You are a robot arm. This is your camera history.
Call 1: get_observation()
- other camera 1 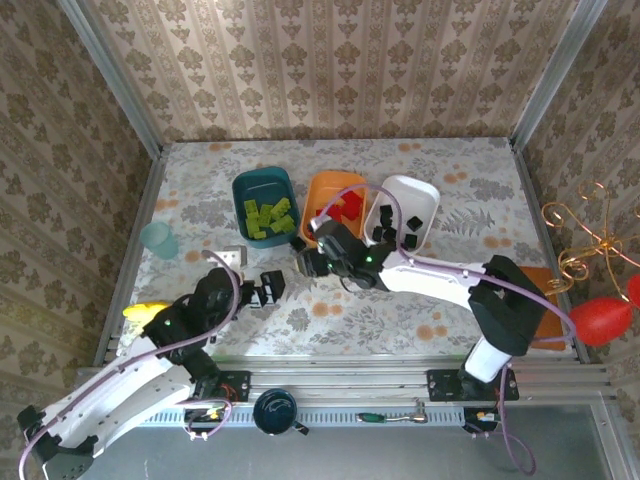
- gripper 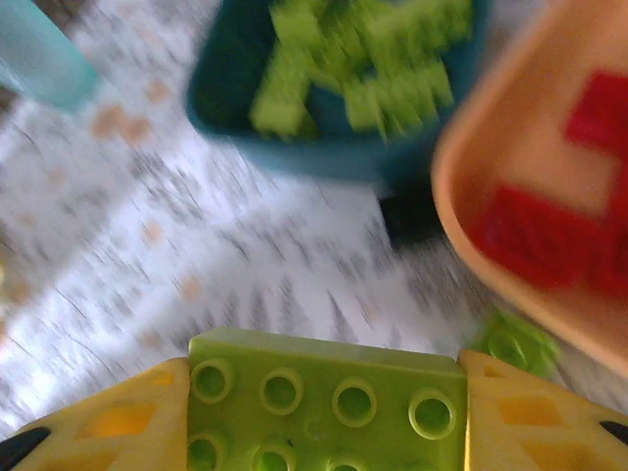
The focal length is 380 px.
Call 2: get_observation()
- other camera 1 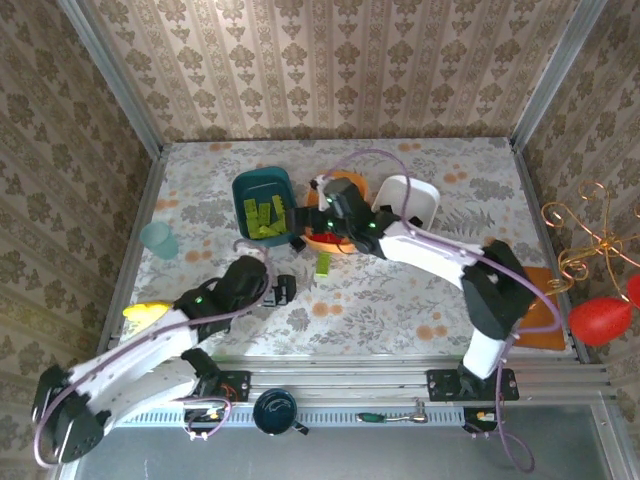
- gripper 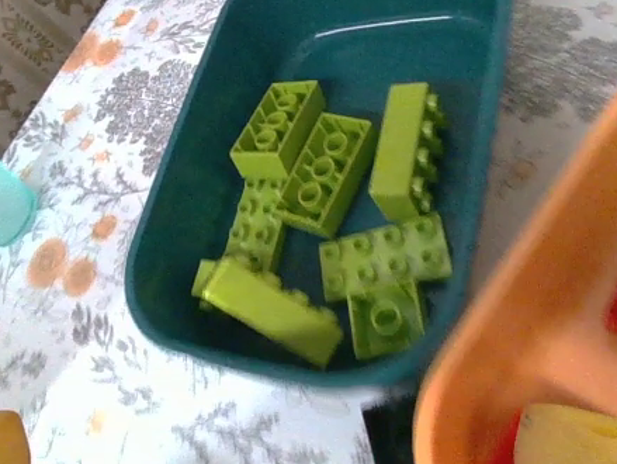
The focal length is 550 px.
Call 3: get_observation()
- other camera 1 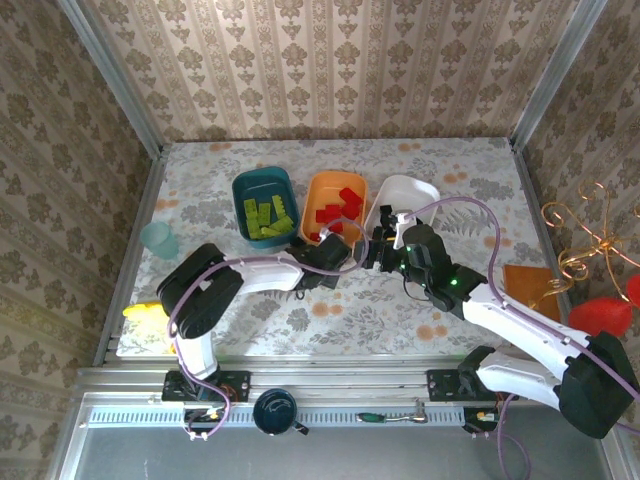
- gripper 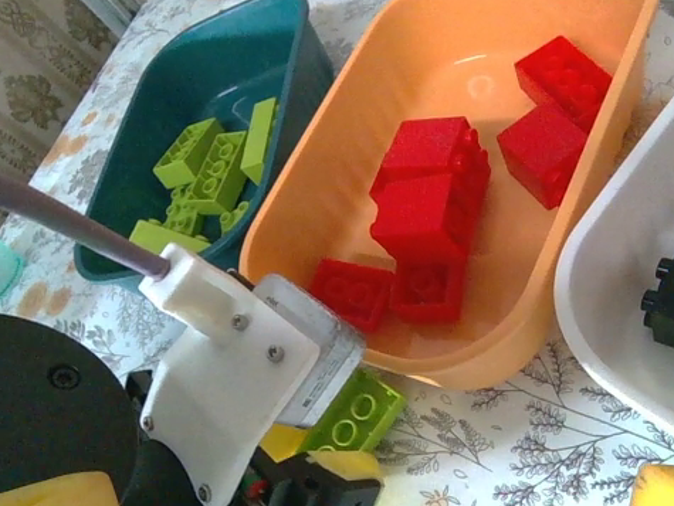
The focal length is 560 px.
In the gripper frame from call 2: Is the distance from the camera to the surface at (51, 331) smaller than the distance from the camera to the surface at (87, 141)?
Yes.

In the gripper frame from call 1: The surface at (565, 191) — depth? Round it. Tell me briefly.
Around 20cm.

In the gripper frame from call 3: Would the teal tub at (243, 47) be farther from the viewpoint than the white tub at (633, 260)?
Yes.

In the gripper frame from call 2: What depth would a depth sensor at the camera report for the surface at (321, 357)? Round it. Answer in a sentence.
I'd say 24cm.

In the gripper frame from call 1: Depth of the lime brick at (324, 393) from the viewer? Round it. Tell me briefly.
Depth: 8cm.

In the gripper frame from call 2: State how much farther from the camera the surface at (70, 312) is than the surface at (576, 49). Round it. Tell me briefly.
Looks like 7cm.

